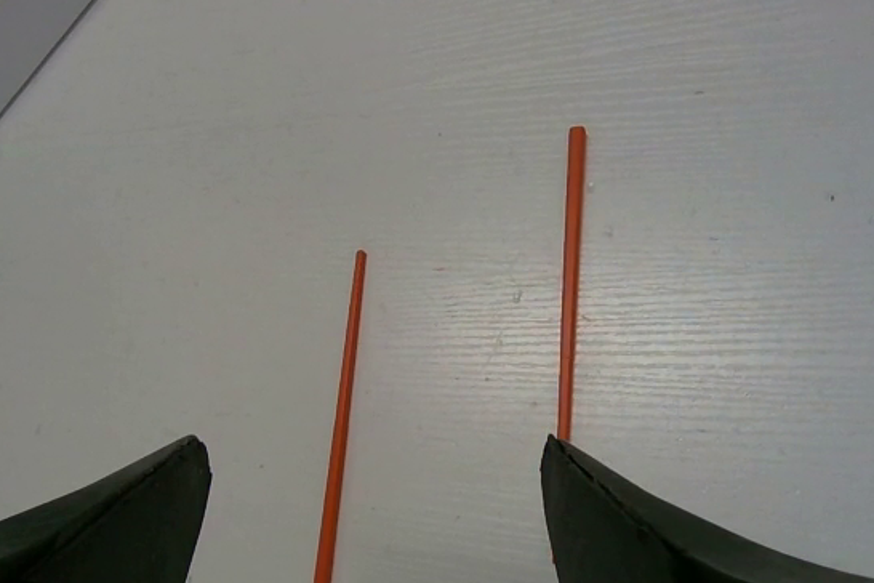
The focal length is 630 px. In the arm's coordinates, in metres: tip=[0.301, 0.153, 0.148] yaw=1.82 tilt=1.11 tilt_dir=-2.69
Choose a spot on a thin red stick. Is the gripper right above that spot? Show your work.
Thin red stick: at (333, 482)
Spot straight below the gripper: (505, 475)
Gap right in the picture ≈ -0.081 m
Gap up in the picture ≈ -0.003 m
Picture right, in the arm's axes = (cos(yaw), sin(yaw)) = (cos(1.82), sin(1.82)) = (-0.247, 0.969)
Picture up, in the arm's axes = (-sin(yaw), cos(yaw)) = (-0.969, -0.247)
Move = gap right · picture right + gap up · picture up = -0.081 · (-0.247, 0.969) + (-0.003) · (-0.969, -0.247) = (0.023, -0.078) m
Target = tip + move = (0.301, 0.153) + (0.023, -0.078) = (0.324, 0.075) m
Length of the move = √(0.023² + (-0.078)²) = 0.081 m
Lined up (within 0.02 m)? 0.081 ≥ 0.02, so no
